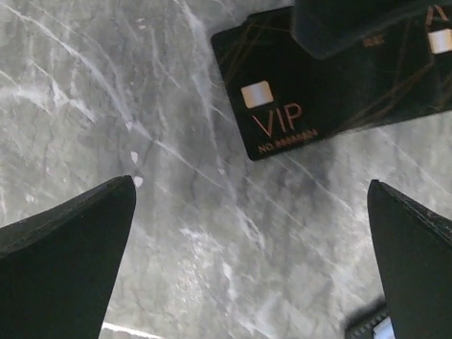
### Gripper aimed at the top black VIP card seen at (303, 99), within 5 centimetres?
Yep.

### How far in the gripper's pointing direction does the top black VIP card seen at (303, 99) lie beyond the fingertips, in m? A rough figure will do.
For the fingertips to be even with the top black VIP card seen at (303, 99), the arm must advance 0.04 metres.

